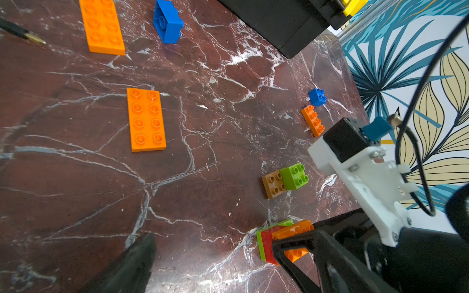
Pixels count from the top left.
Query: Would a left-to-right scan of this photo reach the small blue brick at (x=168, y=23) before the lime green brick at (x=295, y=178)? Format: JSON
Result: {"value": "yes"}
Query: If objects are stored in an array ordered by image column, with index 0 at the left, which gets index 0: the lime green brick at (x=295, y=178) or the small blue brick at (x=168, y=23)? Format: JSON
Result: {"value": "the small blue brick"}
